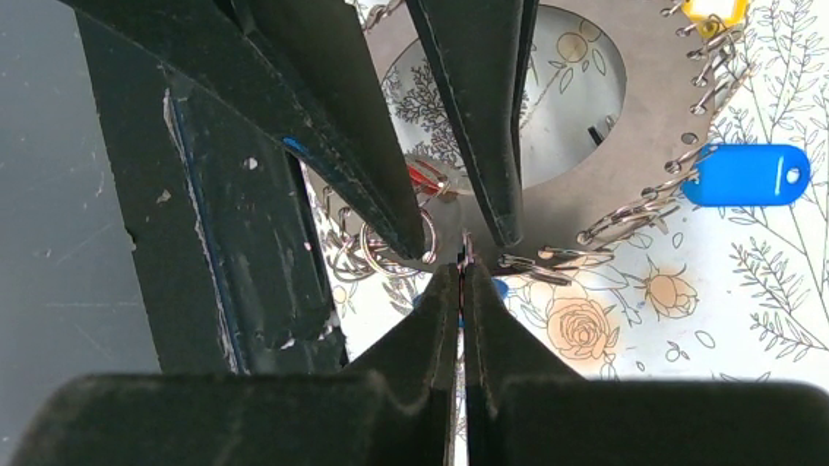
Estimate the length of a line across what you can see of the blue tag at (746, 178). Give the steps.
Real size ≈ 2.2 cm
Opposite edges: (746, 143), (746, 206)
Size in the image = 206 - 143 = 63 px
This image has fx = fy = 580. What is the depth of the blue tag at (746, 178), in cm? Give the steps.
Depth = focal length * real size / size in the image = 580 * 2.2 / 63 = 20.3 cm
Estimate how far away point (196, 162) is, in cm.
30.3
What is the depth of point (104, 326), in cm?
33.8
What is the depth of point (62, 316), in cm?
35.2
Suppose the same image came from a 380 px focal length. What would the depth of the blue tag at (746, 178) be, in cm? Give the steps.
Depth = focal length * real size / size in the image = 380 * 2.2 / 63 = 13.3 cm
